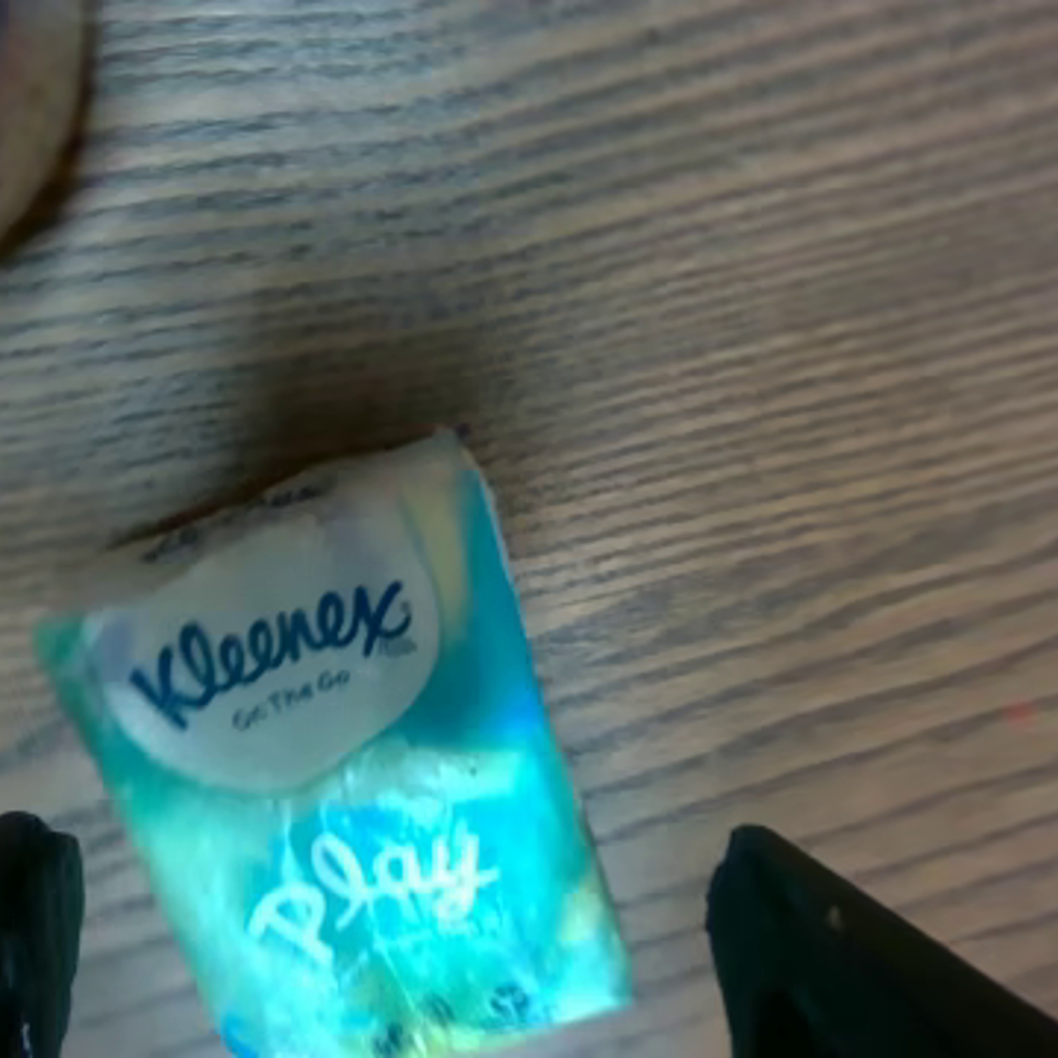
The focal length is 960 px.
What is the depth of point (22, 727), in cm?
13.0
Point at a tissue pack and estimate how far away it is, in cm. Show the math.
Pixel: (283, 656)
Edges: (134, 837), (543, 716)
Size in pixels = √((543 − 134)² + (837 − 716)²) = 427 px
Physical size ≈ 4.7 cm
Distance from the camera = focal length × physical size / size in pixels = 960 × 4.7 / 427 = 10.6 cm
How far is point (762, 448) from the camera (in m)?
0.13
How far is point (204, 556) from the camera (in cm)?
10.2
